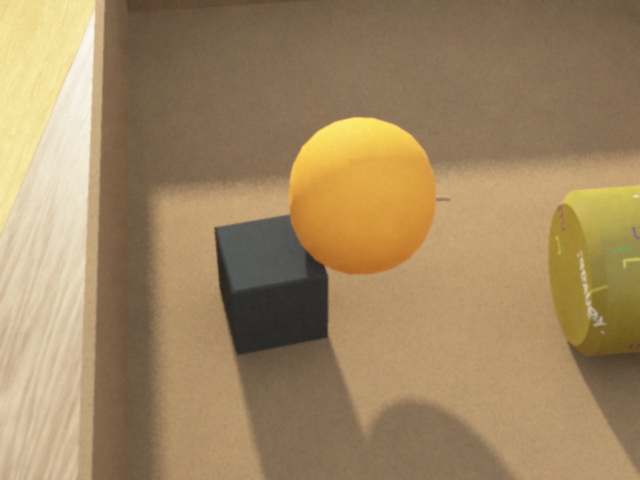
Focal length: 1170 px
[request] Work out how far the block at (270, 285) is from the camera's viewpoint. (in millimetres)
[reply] 607 mm
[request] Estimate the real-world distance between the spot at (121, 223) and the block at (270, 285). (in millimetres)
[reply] 113 mm
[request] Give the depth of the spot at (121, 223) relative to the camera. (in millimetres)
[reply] 670 mm
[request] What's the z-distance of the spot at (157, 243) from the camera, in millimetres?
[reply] 701 mm
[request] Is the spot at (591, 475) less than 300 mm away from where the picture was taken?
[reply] no
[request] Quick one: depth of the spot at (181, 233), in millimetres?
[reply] 707 mm
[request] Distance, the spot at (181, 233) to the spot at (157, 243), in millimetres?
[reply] 16 mm
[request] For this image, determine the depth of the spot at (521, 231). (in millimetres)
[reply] 709 mm
